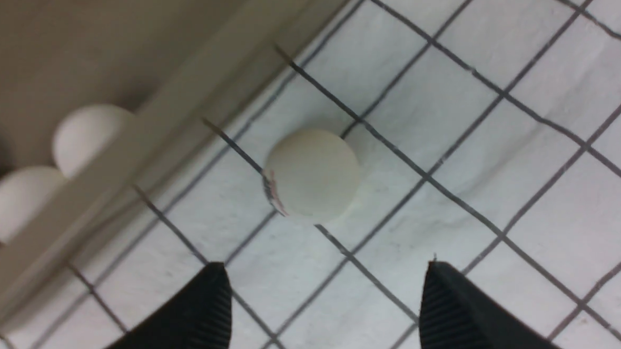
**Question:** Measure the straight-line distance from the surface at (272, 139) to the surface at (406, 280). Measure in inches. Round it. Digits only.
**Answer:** 3

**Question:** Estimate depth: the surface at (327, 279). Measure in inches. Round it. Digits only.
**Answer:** 8

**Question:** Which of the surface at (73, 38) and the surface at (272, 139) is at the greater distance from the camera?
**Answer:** surface at (73, 38)

